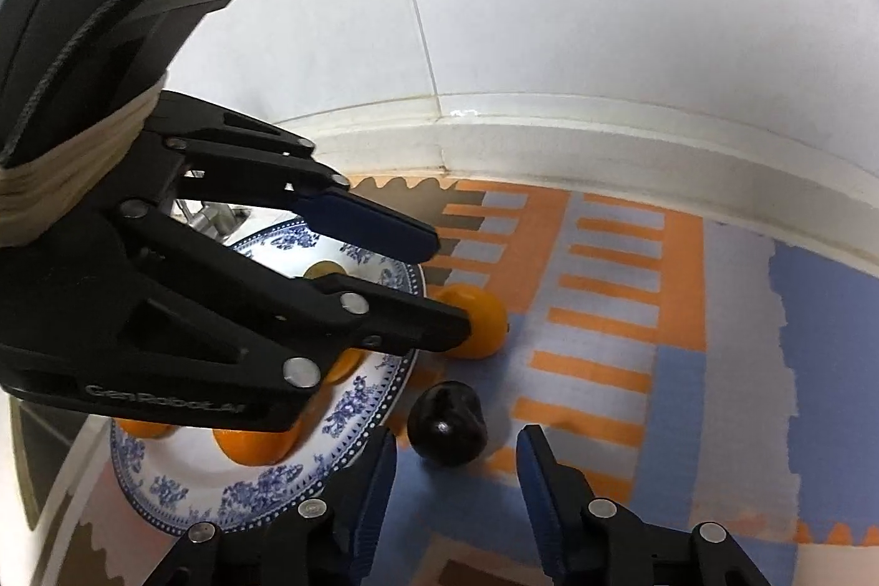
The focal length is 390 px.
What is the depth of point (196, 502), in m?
0.129
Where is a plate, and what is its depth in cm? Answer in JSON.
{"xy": [177, 481], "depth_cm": 13.9}
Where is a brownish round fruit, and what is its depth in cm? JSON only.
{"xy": [136, 427], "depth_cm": 14.9}
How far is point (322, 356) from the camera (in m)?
0.085
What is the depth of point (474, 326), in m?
0.152
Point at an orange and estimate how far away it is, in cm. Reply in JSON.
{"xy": [489, 318], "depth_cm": 15.3}
